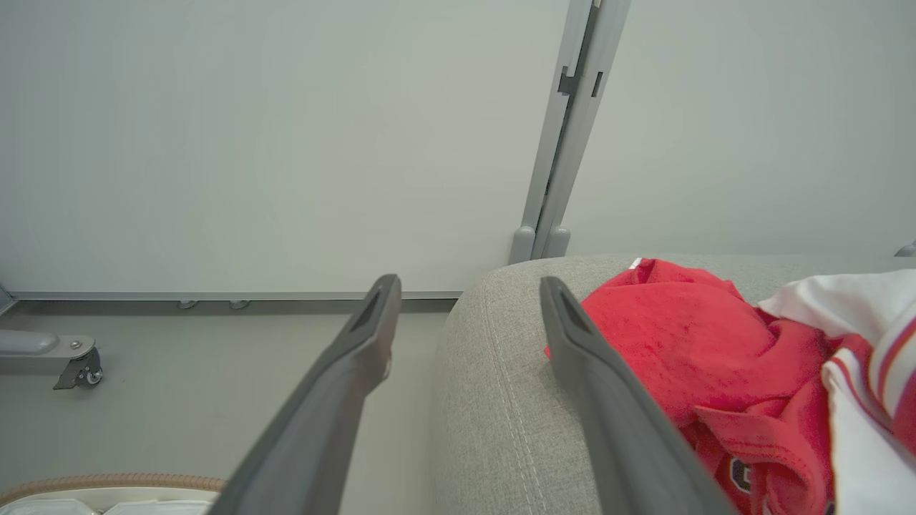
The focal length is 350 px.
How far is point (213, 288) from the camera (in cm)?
63.6
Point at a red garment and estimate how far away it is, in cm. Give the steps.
Location: (723, 362)
Endpoints: (655, 260), (831, 486)
Span in pixels = sqrt((831 - 655)**2 + (486 - 260)**2) = 286 px
True span ~ 14.5 cm
Depth = focal length * true span / span in pixels = 350 * 14.5 / 286 = 17.7 cm
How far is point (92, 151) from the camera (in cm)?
47.4
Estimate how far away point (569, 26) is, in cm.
46.6
